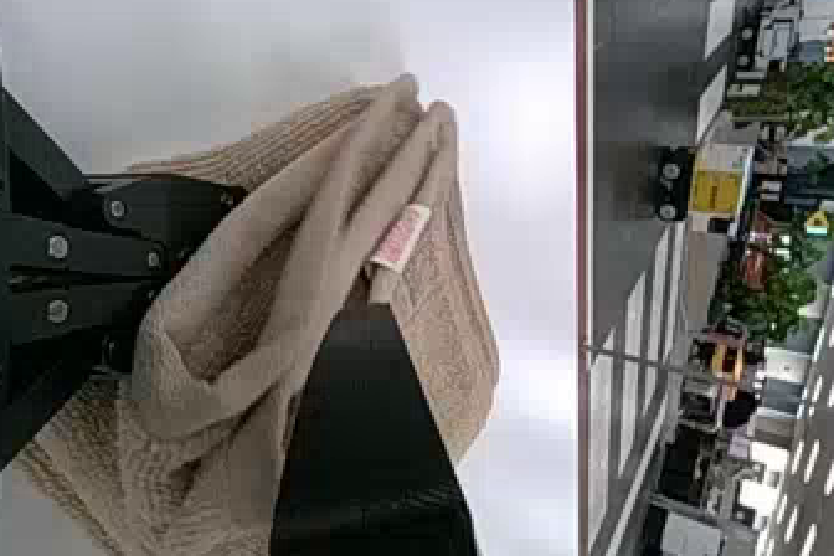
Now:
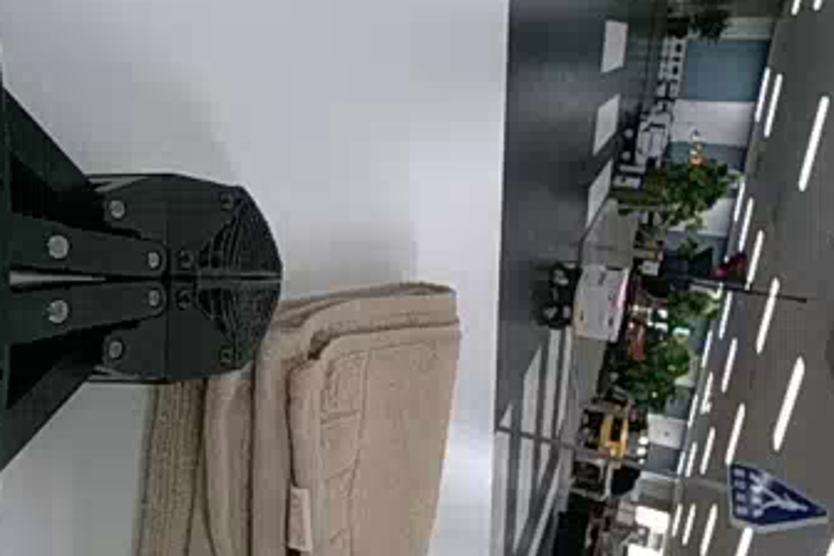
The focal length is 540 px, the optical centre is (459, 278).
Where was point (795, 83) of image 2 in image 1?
out of view
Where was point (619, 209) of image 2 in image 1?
[734, 122]
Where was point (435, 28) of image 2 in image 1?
out of view
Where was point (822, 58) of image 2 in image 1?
out of view
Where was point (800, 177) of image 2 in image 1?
out of view
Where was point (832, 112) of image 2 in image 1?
out of view
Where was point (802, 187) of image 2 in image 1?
out of view
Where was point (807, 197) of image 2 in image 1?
out of view
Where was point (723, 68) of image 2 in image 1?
out of view
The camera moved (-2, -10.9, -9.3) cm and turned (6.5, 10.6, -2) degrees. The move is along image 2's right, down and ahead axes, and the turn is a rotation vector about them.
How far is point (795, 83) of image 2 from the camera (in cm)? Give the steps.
In image 1: out of view, so can't triangulate
Estimated depth ≈ 907.2 cm
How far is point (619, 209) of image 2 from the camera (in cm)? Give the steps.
In image 1: (734, 122)
Lens distortion: small
Without the rotation = (734, 122) rotated by (-6.5, -10.6, 2) degrees = (617, 202)
Disparity in y = 202 - 209 = -7 px, too small to triangulate
Estimated depth ≈ 868.8 cm
